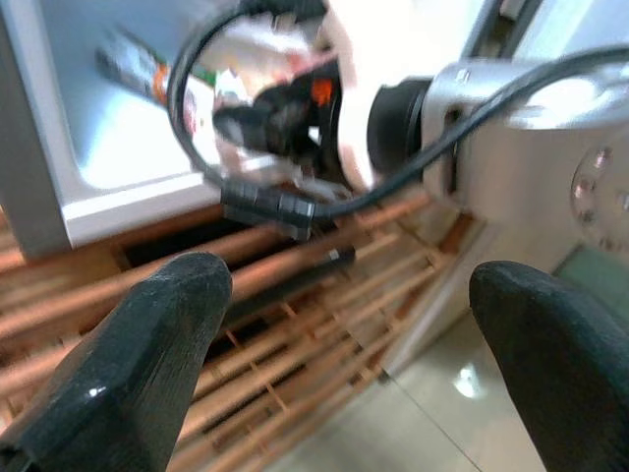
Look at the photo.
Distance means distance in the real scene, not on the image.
Point (37, 212) and point (125, 143) sit about 59 millimeters from each other.
Seen from the camera, of point (478, 284) and point (561, 211) the further one is point (561, 211).
Point (553, 43) sits 323 millimeters from the camera.
The estimated depth of point (22, 235) from the camera is 201 millimeters.
A string stretched from point (561, 211) to point (478, 284) would measure 59 millimeters.
Measured in 3D, the distance from point (553, 43) to point (99, 216) is 360 millimeters.
